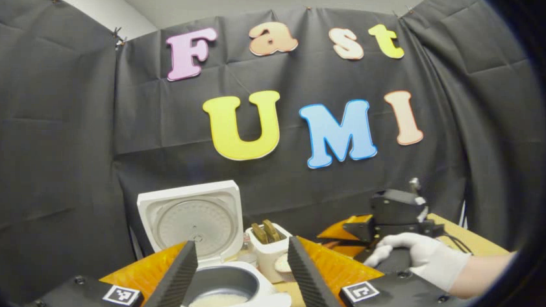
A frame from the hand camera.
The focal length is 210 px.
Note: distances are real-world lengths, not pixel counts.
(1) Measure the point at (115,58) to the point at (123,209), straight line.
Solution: Approx. 38.4 inches.
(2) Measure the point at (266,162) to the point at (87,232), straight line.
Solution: Approx. 34.4 inches.
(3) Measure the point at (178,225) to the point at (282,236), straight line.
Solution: Approx. 14.9 inches.
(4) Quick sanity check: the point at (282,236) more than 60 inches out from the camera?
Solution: No.
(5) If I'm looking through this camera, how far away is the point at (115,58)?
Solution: Approx. 32.2 inches.
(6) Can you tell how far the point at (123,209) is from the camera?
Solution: Approx. 30.8 inches.
